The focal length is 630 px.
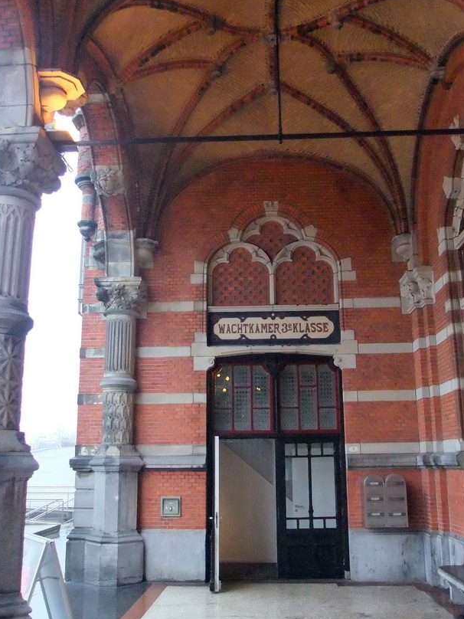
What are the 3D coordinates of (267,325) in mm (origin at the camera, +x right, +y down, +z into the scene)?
(536, 238, 9506)

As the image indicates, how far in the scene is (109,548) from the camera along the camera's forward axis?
8433mm

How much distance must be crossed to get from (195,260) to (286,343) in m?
1.92

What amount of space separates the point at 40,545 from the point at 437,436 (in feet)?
17.7

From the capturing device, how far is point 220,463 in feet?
37.2

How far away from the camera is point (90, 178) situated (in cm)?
1029

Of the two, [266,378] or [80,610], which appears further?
[266,378]

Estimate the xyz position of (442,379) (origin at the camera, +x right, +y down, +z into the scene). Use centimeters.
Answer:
(284, 95, 849)

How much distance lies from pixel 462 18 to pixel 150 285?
5.48 meters

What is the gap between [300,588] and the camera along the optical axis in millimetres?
8074

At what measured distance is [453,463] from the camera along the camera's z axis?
25.3ft

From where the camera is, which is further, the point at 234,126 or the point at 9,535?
the point at 234,126

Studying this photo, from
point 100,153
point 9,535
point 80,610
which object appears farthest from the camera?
point 100,153

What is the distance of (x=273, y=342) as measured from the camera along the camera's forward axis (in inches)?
372

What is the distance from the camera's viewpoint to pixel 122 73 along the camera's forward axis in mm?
7793

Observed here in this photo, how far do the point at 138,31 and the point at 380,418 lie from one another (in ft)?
19.8

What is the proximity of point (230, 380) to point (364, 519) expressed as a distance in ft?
9.03

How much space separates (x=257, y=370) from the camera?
9.57m

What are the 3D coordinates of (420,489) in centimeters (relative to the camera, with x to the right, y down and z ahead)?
(267, 255, 882)

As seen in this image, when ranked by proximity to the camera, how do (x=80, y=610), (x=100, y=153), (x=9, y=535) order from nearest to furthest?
(x=9, y=535), (x=80, y=610), (x=100, y=153)

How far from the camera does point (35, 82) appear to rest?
17.6ft

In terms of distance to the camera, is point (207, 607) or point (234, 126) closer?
point (207, 607)

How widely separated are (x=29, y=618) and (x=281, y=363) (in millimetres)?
5554
